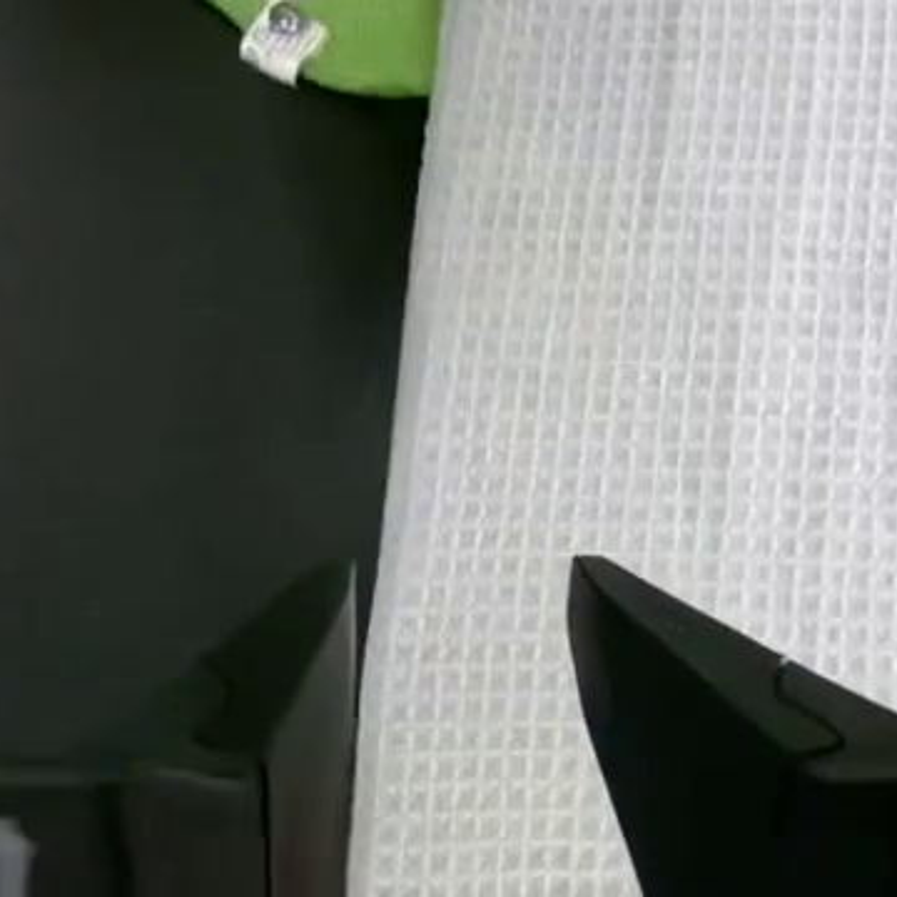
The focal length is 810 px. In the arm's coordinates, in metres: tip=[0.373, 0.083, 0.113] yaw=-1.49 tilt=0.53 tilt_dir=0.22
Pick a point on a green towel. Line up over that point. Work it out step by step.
Green towel: at (374, 58)
Going straight down, the gripper lands at: (453, 587)
Offset right in the picture: about -0.022 m
Offset up in the picture: about 0.154 m
Picture right, in the arm's axes = (cos(yaw), sin(yaw)) = (cos(-1.49), sin(-1.49)) = (0.081, -0.997)
Picture up, in the arm's axes = (-sin(yaw), cos(yaw)) = (0.997, 0.081)
Move = offset right * picture right + offset up * picture up = -0.022 * (0.081, -0.997) + 0.154 * (0.997, 0.081) = (0.152, 0.034) m
Target = tip + move = (0.373, 0.083) + (0.152, 0.034) = (0.525, 0.117) m
Distance to move = sqrt(0.152^2 + 0.034^2) = 0.156 m
Already lined up (within 0.02 m)? 0.156 >= 0.02, so no
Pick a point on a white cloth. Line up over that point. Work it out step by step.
White cloth: at (758, 370)
Going straight down, the gripper lands at: (453, 587)
Offset right in the picture: about 0.088 m
Offset up in the picture: about 0.062 m
Picture right, in the arm's axes = (cos(yaw), sin(yaw)) = (cos(-1.49), sin(-1.49)) = (0.081, -0.997)
Picture up, in the arm's axes = (-sin(yaw), cos(yaw)) = (0.997, 0.081)
Move = offset right * picture right + offset up * picture up = 0.088 * (0.081, -0.997) + 0.062 * (0.997, 0.081) = (0.069, -0.083) m
Target = tip + move = (0.373, 0.083) + (0.069, -0.083) = (0.442, 0.000) m
Distance to move = sqrt(0.069^2 + (-0.083)^2) = 0.108 m
Already lined up (within 0.02 m)? 0.108 >= 0.02, so no
